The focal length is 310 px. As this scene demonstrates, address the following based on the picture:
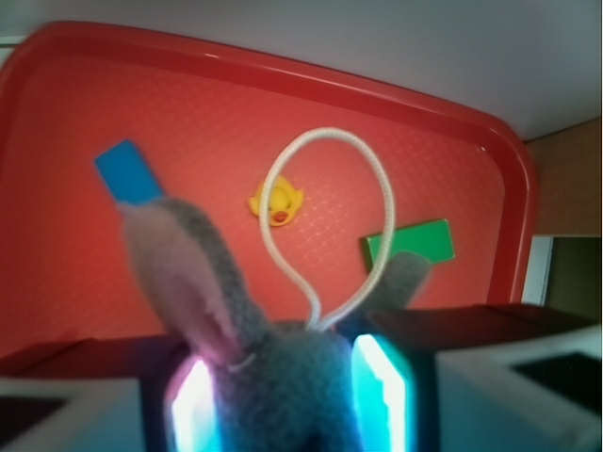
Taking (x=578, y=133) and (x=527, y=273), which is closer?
(x=578, y=133)

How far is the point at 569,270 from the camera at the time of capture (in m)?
0.216

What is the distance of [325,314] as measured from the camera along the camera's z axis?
0.221 metres

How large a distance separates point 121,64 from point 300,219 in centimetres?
16.3

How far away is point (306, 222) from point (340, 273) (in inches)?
1.72

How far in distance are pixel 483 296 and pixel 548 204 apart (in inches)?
3.15

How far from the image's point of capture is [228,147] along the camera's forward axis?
21.1 cm

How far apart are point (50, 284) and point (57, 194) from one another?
63 millimetres

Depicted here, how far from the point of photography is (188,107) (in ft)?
0.680

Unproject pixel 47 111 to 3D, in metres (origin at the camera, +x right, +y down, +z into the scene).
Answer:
(-0.165, -0.082, 0.200)

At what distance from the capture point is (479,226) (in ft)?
0.747

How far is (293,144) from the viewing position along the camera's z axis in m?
0.212

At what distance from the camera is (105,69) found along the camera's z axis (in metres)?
0.202

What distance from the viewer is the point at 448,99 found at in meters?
0.213

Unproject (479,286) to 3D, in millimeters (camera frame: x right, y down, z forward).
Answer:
(147, 43, 230)

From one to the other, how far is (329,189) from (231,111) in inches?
3.38

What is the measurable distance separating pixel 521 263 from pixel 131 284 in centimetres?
27.7

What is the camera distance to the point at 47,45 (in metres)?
0.194

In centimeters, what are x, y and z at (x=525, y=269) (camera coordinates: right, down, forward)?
(17.5, 2.9, 21.6)
